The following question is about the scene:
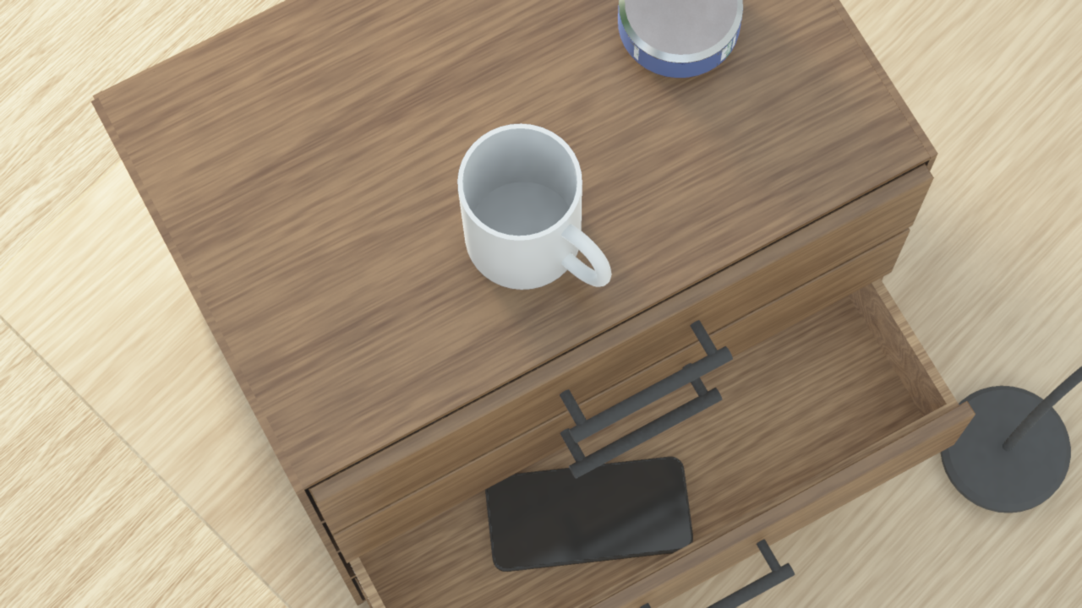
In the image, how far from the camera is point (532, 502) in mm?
1775

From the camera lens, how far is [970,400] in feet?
6.260

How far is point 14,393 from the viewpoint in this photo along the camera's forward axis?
9.073 ft

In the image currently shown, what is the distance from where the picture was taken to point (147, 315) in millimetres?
1958

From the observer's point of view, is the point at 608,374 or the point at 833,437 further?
the point at 833,437

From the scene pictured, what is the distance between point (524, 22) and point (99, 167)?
4.648ft

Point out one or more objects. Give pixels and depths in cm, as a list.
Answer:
- mug (526, 201): 150.7 cm

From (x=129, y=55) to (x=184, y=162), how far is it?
4.678 feet

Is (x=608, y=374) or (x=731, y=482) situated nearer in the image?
(x=608, y=374)

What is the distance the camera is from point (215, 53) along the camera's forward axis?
5.073 ft

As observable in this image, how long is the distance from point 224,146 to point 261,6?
1.428 m

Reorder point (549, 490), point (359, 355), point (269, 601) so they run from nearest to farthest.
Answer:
point (359, 355) < point (549, 490) < point (269, 601)

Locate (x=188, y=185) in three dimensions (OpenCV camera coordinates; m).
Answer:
(-0.241, -0.081, 1.518)

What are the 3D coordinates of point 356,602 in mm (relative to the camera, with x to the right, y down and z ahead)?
(-155, 251, 1865)

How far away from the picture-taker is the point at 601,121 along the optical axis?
1528 millimetres

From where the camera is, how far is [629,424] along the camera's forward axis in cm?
180.1

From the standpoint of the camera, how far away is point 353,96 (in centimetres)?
153.5

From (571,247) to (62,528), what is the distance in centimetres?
142.2
